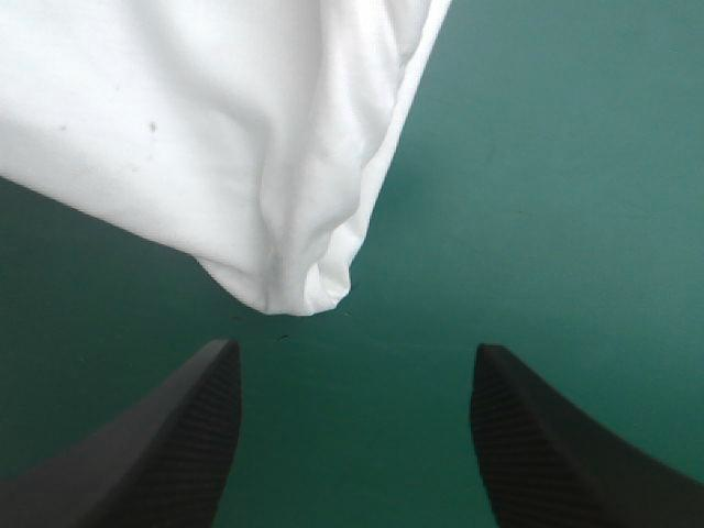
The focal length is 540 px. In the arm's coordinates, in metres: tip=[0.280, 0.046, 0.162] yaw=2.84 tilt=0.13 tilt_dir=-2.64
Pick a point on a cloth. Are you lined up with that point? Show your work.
Cloth: pixel (226, 129)
Where the gripper would land: (336, 271)
Gap right in the picture ≈ -0.038 m
Gap up in the picture ≈ 0.049 m
Picture right, in the arm's axes = (cos(yaw), sin(yaw)) = (cos(2.84), sin(2.84)) = (-0.955, 0.297)
Picture up, in the arm's axes = (-sin(yaw), cos(yaw)) = (-0.297, -0.955)
Move = gap right · picture right + gap up · picture up = -0.038 · (-0.955, 0.297) + 0.049 · (-0.297, -0.955) = (0.022, -0.058) m
Target = tip + move = (0.280, 0.046) + (0.022, -0.058) = (0.302, -0.012) m
Length of the move = √(0.022² + (-0.058)²) = 0.062 m
Lined up (within 0.02 m)? 0.062 ≥ 0.02, so no
